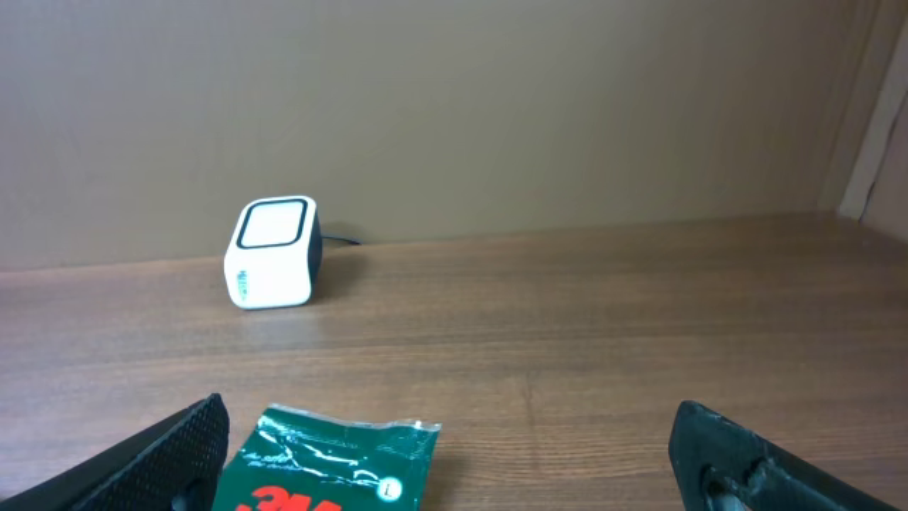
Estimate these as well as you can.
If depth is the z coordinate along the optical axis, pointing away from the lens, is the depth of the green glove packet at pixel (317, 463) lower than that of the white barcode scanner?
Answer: yes
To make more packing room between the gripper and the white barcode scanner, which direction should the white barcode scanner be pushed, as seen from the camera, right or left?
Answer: left
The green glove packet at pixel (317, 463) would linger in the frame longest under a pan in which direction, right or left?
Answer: left
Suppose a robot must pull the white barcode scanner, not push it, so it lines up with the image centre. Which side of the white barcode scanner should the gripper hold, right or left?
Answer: right
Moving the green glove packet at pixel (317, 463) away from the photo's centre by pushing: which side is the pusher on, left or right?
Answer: right
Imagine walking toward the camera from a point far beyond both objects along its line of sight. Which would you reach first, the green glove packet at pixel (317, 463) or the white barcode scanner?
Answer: the white barcode scanner
